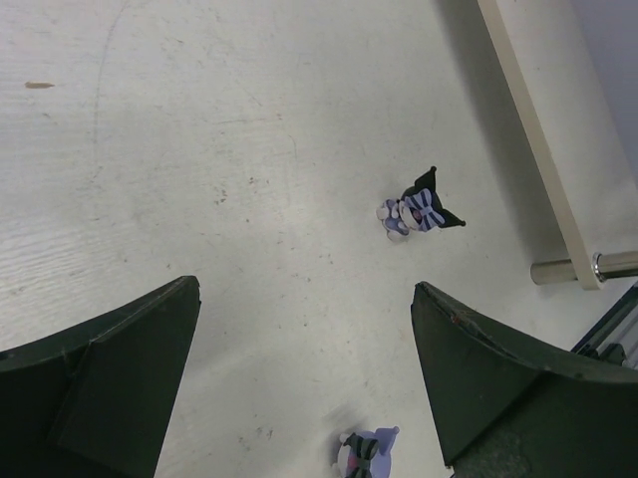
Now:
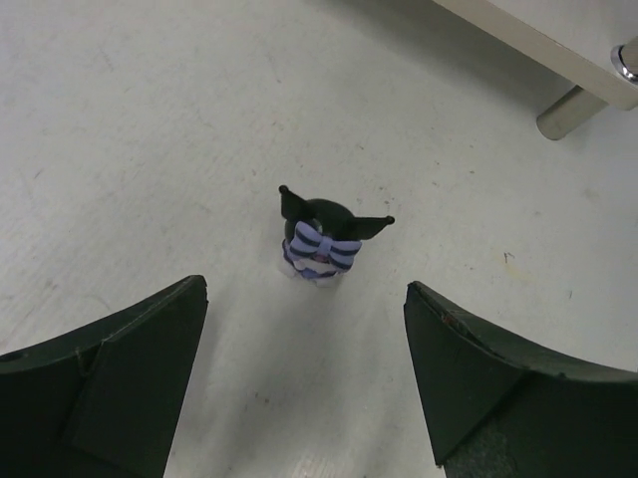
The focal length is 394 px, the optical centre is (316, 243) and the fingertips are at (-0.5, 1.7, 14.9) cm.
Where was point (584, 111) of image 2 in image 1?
[562, 276]
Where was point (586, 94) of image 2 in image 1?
[570, 266]
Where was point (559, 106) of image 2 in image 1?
[550, 264]
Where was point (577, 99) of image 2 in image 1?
[563, 266]
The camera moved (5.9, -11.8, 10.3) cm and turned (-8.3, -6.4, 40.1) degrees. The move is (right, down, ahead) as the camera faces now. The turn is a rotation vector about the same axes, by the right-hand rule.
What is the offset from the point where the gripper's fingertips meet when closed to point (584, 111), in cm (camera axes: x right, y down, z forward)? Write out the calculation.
Same point in image 1: (562, 276)
Lens distortion: small
Without the rotation = (562, 276) rotated by (8.3, 6.4, -40.1) degrees = (572, 23)
Disparity in y = 23 − 111 = -88 px
Pixels from centre = 23 − 243 = -220 px
Depth = (focal length × move down − pixels from centre × move ahead) / disparity = (394 × (-11.8) − (-220) × 10.3) / (-88) = (-4649.2 − (-2266)) / (-88) = -2383.2 / (-88) = 27.1 cm
Right of the camera ≈ 18.8 cm
Down from the camera ≈ -9.2 cm
Offset = (right, down, depth) − fingertips = (18.8, -9.2, 27.1) − (-0.5, 1.7, 14.9) = (19.3, -10.9, 12.2) cm
Between the fingers? no
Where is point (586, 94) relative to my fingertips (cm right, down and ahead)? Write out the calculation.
Same point in image 1: (570, 266)
Lens distortion: small
Without the rotation = (570, 266) rotated by (8.3, 6.4, -40.1) degrees = (573, 7)
Disparity in y = 7 − 94 = -87 px
Pixels from centre = 7 − 243 = -236 px
Depth = (focal length × move down − pixels from centre × move ahead) / disparity = (394 × (-11.8) − (-236) × 10.3) / (-87) = (-4649.2 − (-2430.8)) / (-87) = -2218.4 / (-87) = 25.5 cm
Right of the camera ≈ 17.8 cm
Down from the camera ≈ -9.8 cm
Offset = (right, down, depth) − fingertips = (17.8, -9.8, 25.5) − (-0.5, 1.7, 14.9) = (18.3, -11.5, 10.6) cm
Between the fingers? no
